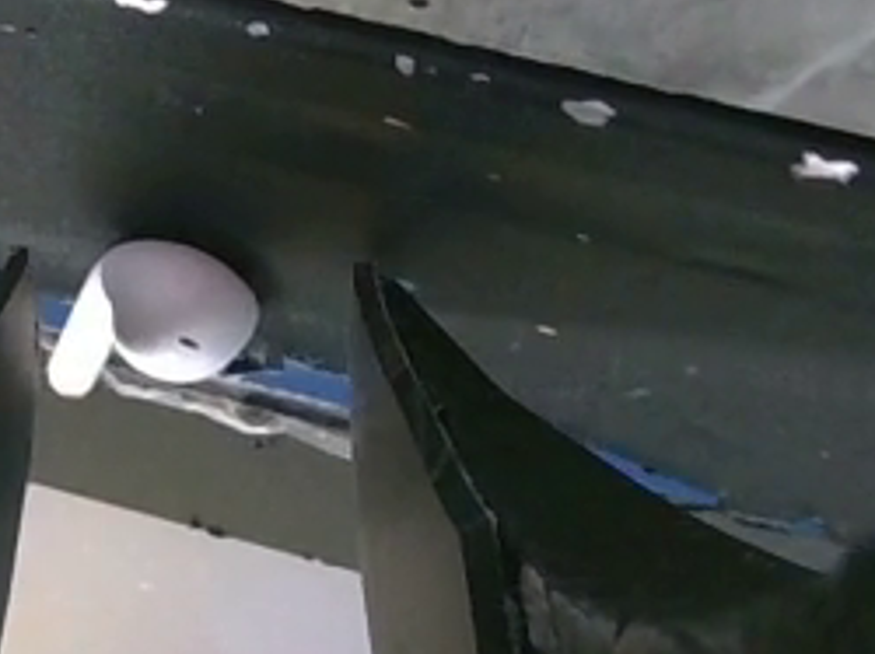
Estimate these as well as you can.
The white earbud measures 0.6 in across.
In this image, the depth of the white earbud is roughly 6.0 in.
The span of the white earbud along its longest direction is 0.9 in.
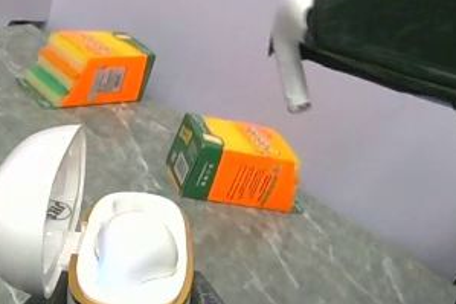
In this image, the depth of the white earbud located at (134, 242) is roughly 4.3 in.
